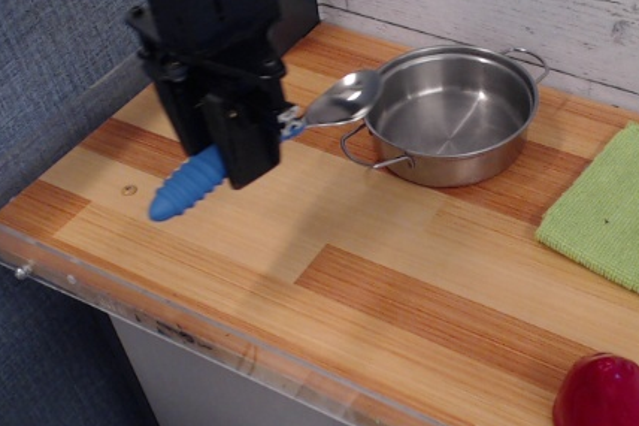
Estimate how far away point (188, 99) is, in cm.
40.3
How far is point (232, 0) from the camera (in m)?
0.368
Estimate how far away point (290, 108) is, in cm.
36.4
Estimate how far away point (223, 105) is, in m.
0.368
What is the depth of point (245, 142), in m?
0.394
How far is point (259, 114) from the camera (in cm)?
37.0
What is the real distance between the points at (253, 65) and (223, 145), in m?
0.047
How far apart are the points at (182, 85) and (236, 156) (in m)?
0.043
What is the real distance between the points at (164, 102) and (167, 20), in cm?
4.8
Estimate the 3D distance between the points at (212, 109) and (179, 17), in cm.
3.9
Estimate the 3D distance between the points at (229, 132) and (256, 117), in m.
0.013
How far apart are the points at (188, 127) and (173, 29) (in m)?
0.056
